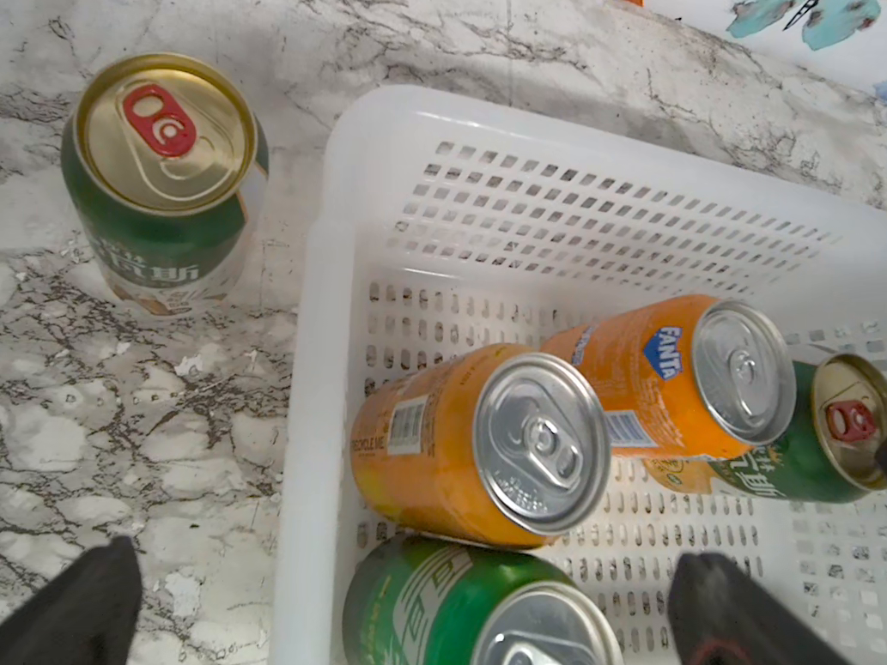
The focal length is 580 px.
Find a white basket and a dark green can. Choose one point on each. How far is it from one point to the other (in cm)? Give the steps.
White basket: pixel (501, 224), depth ≈ 29.4 cm
Dark green can: pixel (816, 463), depth ≈ 23.9 cm
Gap across the image ≈ 15.3 cm
Depth gap = 29.4 - 23.9 = 5.5 cm
Distance = sqrt(gap across the image^2 + depth gap^2) = sqrt(15.3^2 + 5.5^2) = 16.3 cm
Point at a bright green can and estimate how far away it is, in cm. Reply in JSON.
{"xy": [483, 653], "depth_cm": 16.5}
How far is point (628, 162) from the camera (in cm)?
26.4
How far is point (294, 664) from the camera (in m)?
0.16
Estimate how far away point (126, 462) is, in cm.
24.9
